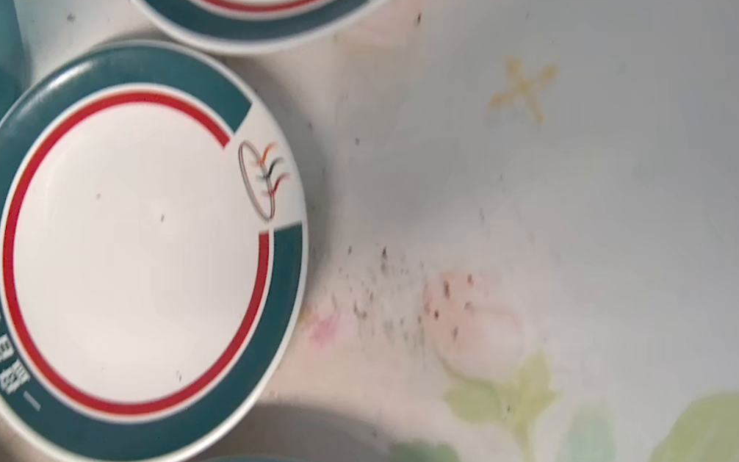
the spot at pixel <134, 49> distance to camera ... 8.7 in
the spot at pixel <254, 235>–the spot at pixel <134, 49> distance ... 4.0 in
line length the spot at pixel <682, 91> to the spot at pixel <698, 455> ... 4.9 in
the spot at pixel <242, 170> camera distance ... 8.6 in
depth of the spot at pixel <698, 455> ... 7.9 in
